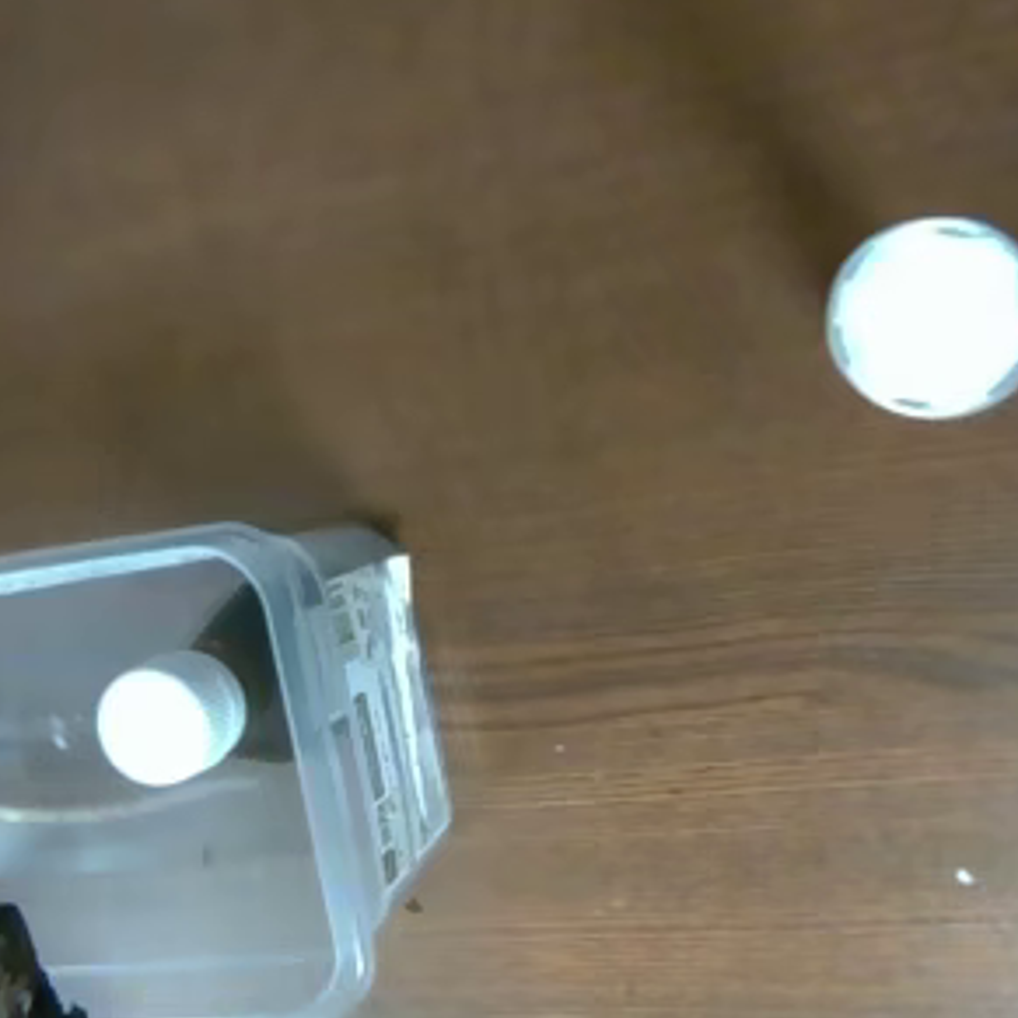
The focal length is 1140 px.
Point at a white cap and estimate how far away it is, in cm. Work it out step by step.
Position in the image: (169, 708)
Edge pixels: (103, 751), (238, 684)
Apparent size = sqrt((238 - 103)**2 + (751 - 684)**2) = 151 px
Real size ~ 3.6 cm
Depth = focal length * real size / apparent size = 1140 * 3.6 / 151 = 27.2 cm
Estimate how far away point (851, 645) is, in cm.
34.6
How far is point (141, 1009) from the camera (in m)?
0.32
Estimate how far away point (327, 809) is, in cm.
29.5
